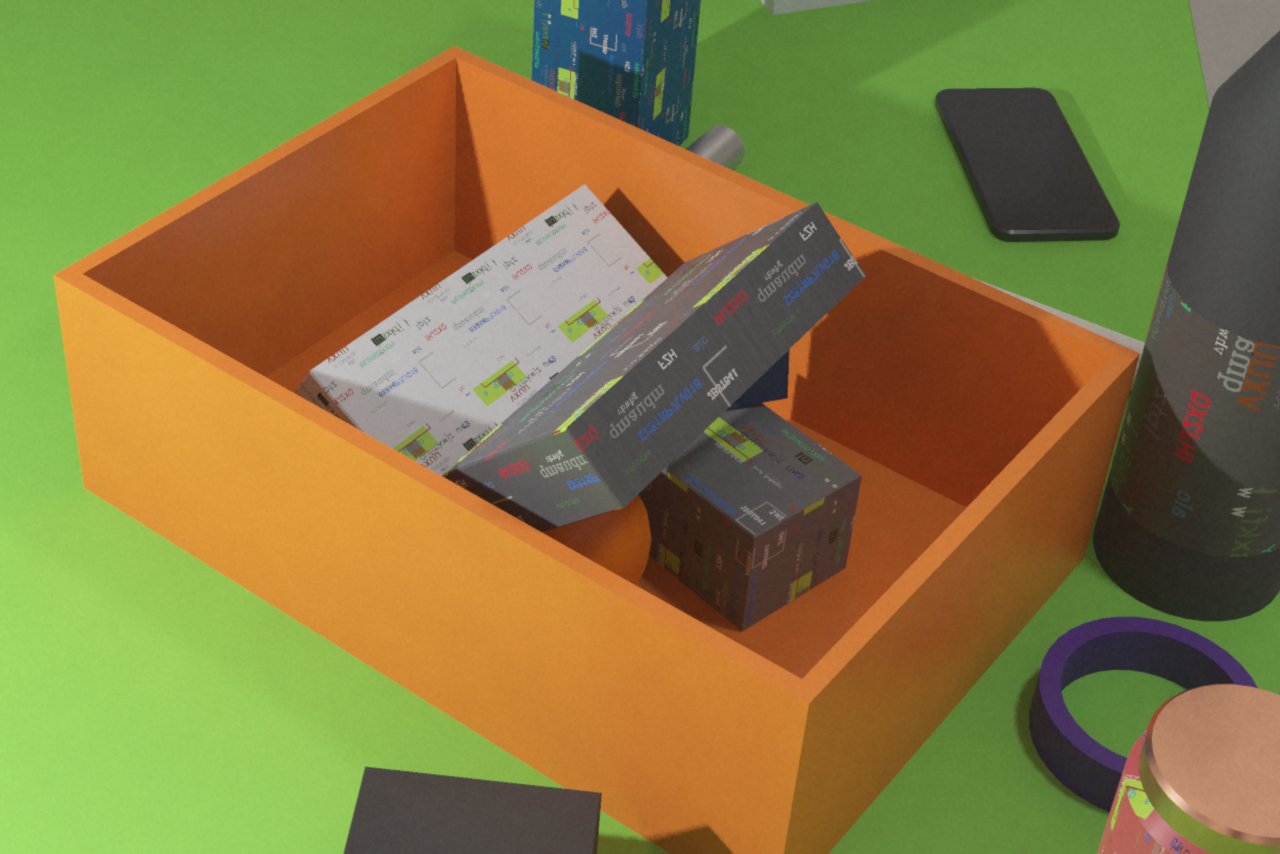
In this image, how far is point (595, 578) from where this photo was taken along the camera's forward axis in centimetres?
76.5

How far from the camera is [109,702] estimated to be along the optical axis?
2.831 feet

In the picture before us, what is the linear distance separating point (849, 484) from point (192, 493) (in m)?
0.284

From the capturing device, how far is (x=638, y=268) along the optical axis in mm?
994

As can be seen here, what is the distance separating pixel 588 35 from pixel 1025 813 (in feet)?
1.615

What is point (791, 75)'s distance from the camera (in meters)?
1.286

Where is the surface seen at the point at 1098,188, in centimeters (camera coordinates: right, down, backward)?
(26.1, -13.6, -119.5)

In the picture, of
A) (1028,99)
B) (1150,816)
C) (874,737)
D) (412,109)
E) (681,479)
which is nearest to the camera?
(1150,816)

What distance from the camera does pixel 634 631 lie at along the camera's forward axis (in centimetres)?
76.4

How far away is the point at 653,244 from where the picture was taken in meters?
1.024

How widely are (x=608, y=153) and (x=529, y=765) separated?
31.5 centimetres

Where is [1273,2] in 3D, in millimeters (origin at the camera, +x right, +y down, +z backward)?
(863, -578, -2861)

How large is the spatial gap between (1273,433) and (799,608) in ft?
0.704

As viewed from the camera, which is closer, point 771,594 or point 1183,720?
point 1183,720

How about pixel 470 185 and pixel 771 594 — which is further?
pixel 470 185

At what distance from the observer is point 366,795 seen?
762 mm

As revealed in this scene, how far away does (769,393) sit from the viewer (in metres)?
0.937
